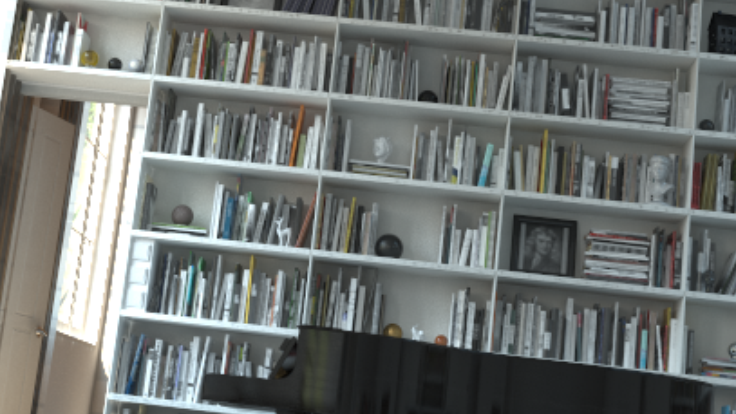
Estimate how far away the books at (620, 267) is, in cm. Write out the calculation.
Edges: (583, 267), (647, 264)
Real span ≈ 29.6 cm
Span in the image = √((647 - 583)² + (267 - 264)²) = 64 px
Focal length ≈ 1600 px
Distance = focal length · real span / span in the image = 1600 · 29.6 / 64 = 740.0 cm
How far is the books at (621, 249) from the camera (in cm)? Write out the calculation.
Edges: (585, 248), (648, 250)
Real span ≈ 29.1 cm
Span in the image = √((648 - 585)² + (250 - 248)²) = 63 px
Distance = focal length · real span / span in the image = 1600 · 29.1 / 63 = 739.0 cm
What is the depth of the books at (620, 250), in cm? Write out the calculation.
Edges: (586, 248), (648, 253)
Real span ≈ 28.7 cm
Span in the image = √((648 - 586)² + (253 - 248)²) = 62 px
Distance = focal length · real span / span in the image = 1600 · 28.7 / 62 = 740.6 cm
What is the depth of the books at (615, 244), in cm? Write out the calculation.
Edges: (587, 242), (649, 245)
Real span ≈ 28.5 cm
Span in the image = √((649 - 587)² + (245 - 242)²) = 62 px
Distance = focal length · real span / span in the image = 1600 · 28.5 / 62 = 735.5 cm
